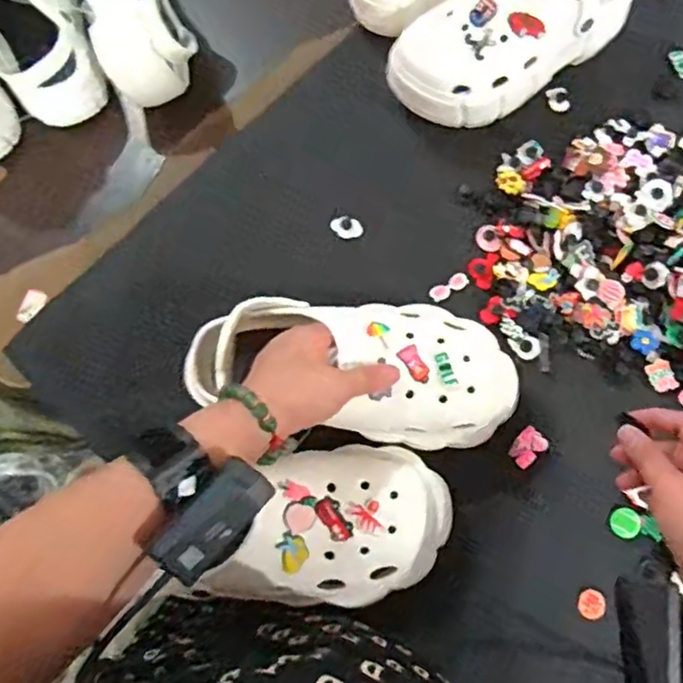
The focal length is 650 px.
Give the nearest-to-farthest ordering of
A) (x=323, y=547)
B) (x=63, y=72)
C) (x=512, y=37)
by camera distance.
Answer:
1. (x=323, y=547)
2. (x=512, y=37)
3. (x=63, y=72)

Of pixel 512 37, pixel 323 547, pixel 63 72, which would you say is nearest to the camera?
pixel 323 547

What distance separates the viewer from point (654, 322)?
1.871ft

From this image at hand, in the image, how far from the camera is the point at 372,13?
625mm

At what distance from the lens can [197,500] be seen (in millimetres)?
388

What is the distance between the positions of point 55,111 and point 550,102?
541 millimetres

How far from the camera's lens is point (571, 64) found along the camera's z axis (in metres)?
0.624

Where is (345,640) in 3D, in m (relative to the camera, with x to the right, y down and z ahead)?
(0.007, 0.201, 0.456)

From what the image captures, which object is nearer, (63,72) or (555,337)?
(555,337)

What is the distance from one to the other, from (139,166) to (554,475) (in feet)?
1.887

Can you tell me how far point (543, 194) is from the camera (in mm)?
607

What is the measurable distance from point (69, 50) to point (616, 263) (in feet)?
2.029

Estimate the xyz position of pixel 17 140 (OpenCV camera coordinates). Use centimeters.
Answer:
(-36.0, -23.1, 76.3)

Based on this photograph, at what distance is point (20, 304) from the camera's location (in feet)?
2.431

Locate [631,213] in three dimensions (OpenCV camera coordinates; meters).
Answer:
(0.276, -0.122, 0.584)

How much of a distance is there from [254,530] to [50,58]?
560 millimetres

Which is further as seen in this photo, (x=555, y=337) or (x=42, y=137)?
(x=42, y=137)

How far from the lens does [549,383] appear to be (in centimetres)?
57.4

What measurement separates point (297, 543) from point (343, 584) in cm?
5.2

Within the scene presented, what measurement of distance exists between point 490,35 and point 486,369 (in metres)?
0.305

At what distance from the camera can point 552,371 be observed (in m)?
0.575

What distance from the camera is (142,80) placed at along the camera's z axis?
2.441 feet

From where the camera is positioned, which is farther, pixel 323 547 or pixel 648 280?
pixel 648 280
